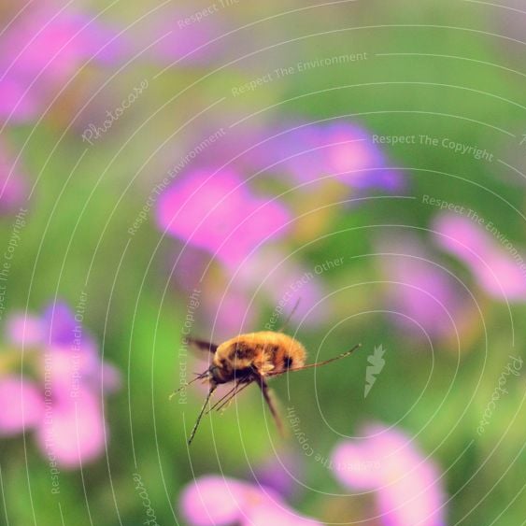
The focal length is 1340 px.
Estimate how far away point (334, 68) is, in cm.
16.9
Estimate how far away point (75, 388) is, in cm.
15.3
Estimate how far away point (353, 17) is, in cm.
16.8
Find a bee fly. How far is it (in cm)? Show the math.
Position in the image: (250, 366)
Endpoints: (172, 394), (359, 344)
Size in pixels = √((359 − 172)² + (394 − 344)²) = 194 px
Real size ≈ 2.1 cm
Distance from the camera = focal length × real size ÷ size in pixels = 1340 × 2.1 ÷ 194 = 14.5 cm
